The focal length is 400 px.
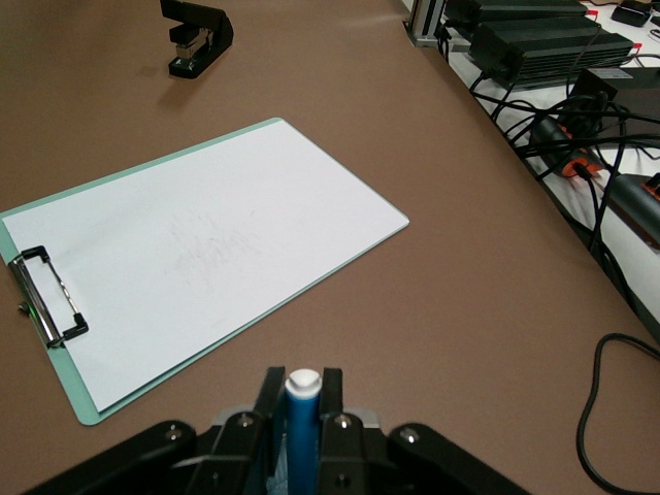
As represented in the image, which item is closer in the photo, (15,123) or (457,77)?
(15,123)

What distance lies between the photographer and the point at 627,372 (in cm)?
31.1

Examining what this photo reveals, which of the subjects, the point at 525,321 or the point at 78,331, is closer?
the point at 78,331

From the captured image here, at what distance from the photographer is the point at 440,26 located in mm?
735

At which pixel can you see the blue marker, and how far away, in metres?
(301,428), 0.146 metres

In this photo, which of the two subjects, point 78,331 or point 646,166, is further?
point 646,166

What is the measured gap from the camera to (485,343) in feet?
1.029

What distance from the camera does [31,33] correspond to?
564 millimetres

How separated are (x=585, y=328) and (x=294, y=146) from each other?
0.337 meters

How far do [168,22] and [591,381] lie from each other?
29.11 inches

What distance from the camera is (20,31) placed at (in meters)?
0.563

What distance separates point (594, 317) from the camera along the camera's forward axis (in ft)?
1.126

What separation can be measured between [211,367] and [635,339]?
1.110ft

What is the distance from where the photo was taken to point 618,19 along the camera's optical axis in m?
0.932

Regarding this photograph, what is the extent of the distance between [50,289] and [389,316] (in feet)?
0.855

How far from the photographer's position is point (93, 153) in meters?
0.411

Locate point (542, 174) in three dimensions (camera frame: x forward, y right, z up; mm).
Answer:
(478, 254, 90)

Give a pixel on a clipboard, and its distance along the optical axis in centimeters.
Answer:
(206, 248), 34.4 centimeters

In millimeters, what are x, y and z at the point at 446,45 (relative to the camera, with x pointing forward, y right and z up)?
(693, 198, 356)
